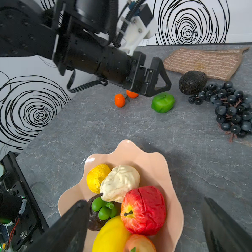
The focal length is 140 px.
### How far does the arm still need to advance before the fingertips are even with the fruit bowl located at (154, 165), in m? Reply in plain English.
Counting only the direction the gripper points, the fruit bowl located at (154, 165) is ahead of the jaw tips by 0.16 m.

### Sideways distance, fingertips to the fruit bowl located at (154, 165), in m? Reply in plain English.
The left/right gap between the gripper fingers and the fruit bowl located at (154, 165) measures 0.02 m to the right.

